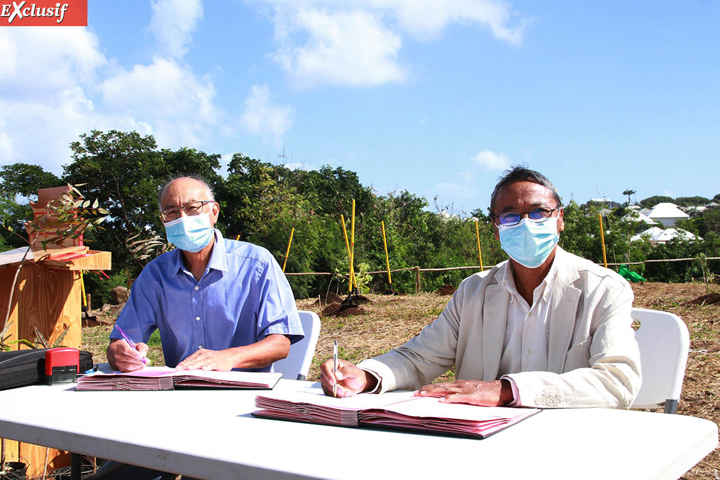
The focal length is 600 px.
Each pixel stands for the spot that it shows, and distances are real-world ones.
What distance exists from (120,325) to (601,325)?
193cm

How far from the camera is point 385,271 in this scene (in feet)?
43.7

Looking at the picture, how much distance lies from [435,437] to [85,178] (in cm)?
2261

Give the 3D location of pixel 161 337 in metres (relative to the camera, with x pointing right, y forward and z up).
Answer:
(-0.91, 2.76, -0.45)

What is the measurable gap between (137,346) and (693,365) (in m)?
4.81

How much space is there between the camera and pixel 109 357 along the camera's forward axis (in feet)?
7.36

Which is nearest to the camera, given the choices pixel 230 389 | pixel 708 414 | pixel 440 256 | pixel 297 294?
pixel 230 389

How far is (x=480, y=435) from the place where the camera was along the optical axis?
1172 mm

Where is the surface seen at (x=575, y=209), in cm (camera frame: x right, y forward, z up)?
(573, 1607, 81)

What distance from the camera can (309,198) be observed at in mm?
20576

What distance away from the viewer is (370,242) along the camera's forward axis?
17378 mm

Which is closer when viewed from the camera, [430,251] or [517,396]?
[517,396]

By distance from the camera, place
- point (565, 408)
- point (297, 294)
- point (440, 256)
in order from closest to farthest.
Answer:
1. point (565, 408)
2. point (297, 294)
3. point (440, 256)

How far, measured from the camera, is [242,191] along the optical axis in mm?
20480

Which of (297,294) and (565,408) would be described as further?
(297,294)

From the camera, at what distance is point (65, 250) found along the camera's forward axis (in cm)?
323

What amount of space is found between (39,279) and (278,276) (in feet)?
4.96

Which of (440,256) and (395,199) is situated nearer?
(440,256)

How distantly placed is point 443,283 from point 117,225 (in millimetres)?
12412

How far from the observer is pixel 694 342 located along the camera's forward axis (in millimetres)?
6100

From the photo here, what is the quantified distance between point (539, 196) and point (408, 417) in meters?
1.12

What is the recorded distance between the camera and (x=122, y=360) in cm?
206

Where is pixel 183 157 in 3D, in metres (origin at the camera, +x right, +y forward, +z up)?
(-7.11, 24.20, 3.33)
